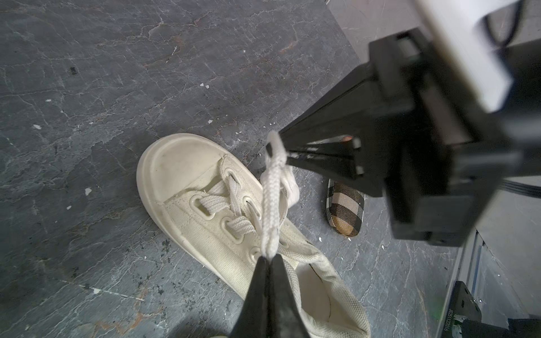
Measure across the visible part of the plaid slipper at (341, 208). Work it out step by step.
Real size ≈ 5.7 cm
Opposite edges: (325, 206), (363, 211)
Apparent size = √((363 − 325)² + (211 − 206)²) = 38 px
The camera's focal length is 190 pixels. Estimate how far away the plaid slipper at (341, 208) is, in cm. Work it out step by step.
Depth = focal length × real size / apparent size = 190 × 5.7 / 38 = 28.5 cm
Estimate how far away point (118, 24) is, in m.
0.234
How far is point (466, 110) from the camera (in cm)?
6.9
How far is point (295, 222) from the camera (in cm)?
25.8
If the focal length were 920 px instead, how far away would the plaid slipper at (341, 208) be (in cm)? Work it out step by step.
Depth = focal length × real size / apparent size = 920 × 5.7 / 38 = 138.0 cm
